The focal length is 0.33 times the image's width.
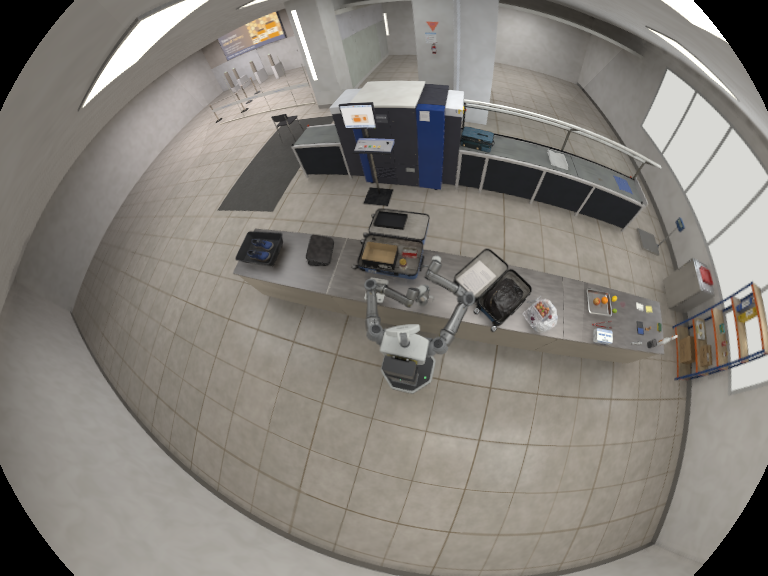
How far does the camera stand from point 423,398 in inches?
100.60

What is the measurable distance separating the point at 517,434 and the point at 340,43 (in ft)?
26.72

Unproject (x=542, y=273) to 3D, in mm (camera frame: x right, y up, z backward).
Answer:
(1515, 139, -2110)

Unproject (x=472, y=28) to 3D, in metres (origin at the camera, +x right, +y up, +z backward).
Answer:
(1.506, 4.415, -2.517)

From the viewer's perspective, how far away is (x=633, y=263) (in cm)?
274.8

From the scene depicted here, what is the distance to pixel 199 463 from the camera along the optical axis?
7.830ft

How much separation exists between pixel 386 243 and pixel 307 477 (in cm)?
278.6

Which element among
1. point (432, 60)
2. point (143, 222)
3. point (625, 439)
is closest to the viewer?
point (625, 439)

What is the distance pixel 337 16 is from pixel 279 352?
744.2 cm

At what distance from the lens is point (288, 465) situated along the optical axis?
2368mm

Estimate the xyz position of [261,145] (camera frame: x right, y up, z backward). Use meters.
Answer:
(-3.030, 3.524, -5.116)

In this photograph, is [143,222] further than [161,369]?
Yes

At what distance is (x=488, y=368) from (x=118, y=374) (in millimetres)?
7013

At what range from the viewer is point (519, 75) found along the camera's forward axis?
5729 mm

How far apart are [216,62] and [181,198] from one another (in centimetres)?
1035.6

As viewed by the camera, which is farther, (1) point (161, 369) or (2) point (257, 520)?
(1) point (161, 369)

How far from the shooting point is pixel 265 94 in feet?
17.84

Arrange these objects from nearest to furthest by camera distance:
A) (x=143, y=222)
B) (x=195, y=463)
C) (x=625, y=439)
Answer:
(x=625, y=439) < (x=195, y=463) < (x=143, y=222)

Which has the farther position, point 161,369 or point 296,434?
point 161,369

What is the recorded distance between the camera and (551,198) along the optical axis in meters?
3.14

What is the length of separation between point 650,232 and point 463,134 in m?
4.22

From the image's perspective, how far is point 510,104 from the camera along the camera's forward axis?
4.76 metres

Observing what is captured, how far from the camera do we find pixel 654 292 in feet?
8.16
